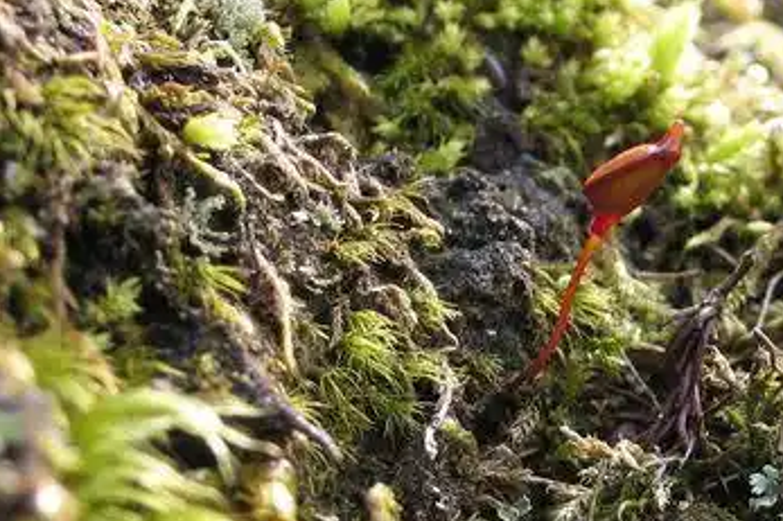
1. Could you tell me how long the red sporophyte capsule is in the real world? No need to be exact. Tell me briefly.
I'd say 2 cm.
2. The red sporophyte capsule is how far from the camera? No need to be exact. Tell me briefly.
Estimated at 10 cm.
